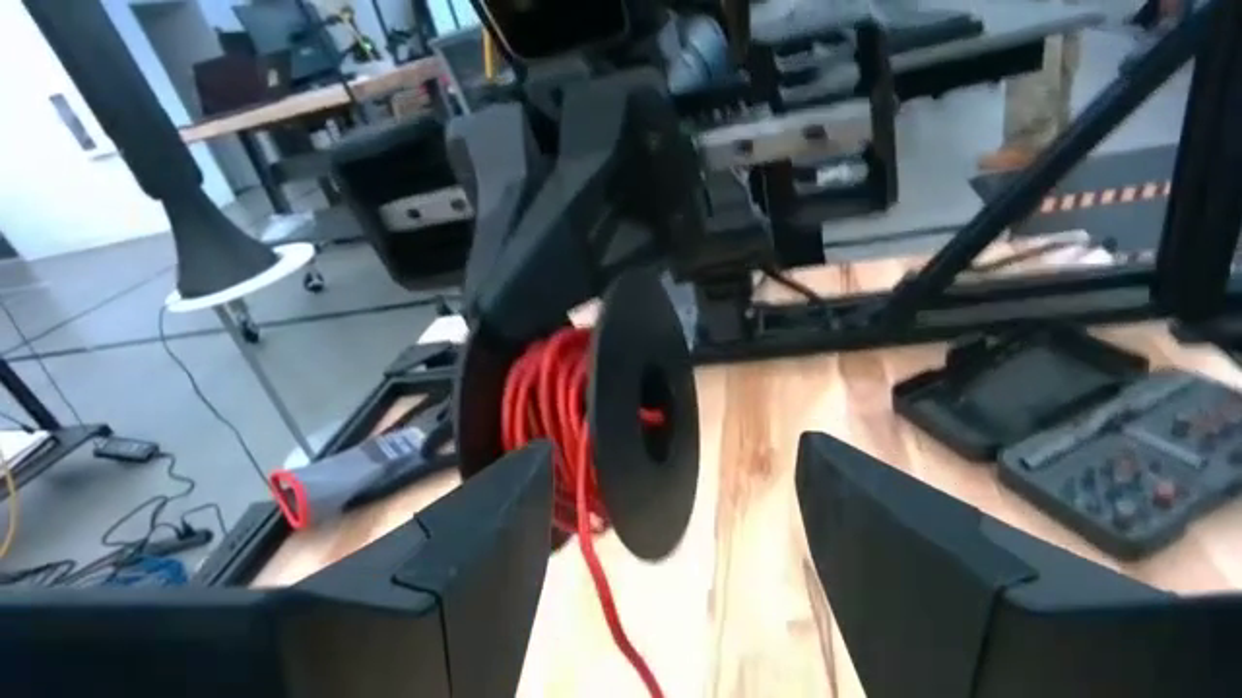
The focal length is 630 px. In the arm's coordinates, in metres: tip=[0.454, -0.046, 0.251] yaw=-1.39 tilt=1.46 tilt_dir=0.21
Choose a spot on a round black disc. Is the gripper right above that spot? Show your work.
Round black disc: pixel (641, 351)
Where the gripper would land: below the picture
Offset right in the picture ≈ -0.006 m
Offset up in the picture ≈ 0.039 m
Picture right, in the arm's axes = (cos(yaw), sin(yaw)) = (cos(-1.39), sin(-1.39)) = (0.180, -0.984)
Picture up, in the arm's axes = (-sin(yaw), cos(yaw)) = (0.984, 0.180)
Move = offset right × picture right + offset up × picture up = -0.006 × (0.180, -0.984) + 0.039 × (0.984, 0.180) = (0.037, 0.013) m
Goal = tip + move = (0.454, -0.046) + (0.037, 0.013) = (0.491, -0.033) m
Length of the move = √(0.037² + 0.013²) = 0.039 m
Lined up (within 0.02 m)? 0.039 ≥ 0.02, so no
